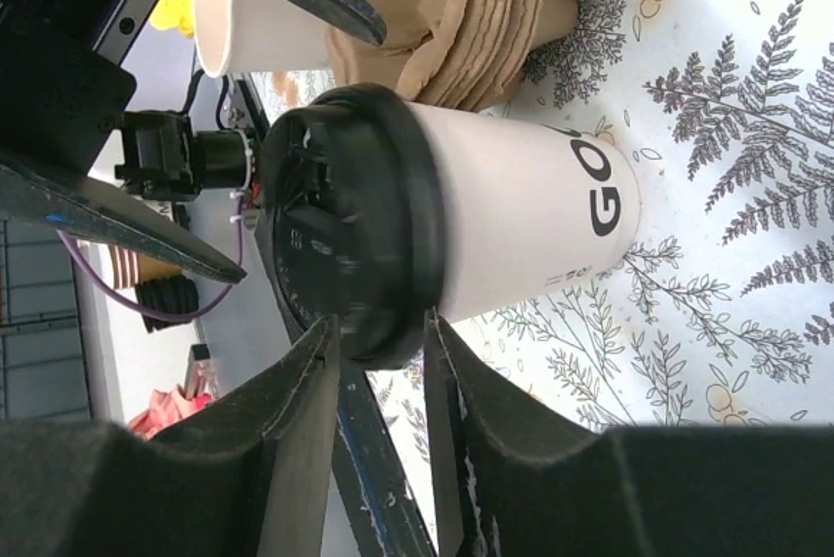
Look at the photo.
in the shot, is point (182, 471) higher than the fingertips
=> no
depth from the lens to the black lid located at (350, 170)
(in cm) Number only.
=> 15.5
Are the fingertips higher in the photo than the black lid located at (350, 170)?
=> no
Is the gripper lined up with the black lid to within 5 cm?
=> yes
